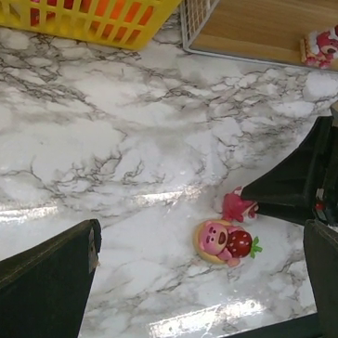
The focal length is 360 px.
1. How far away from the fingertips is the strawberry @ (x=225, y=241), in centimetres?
27 centimetres
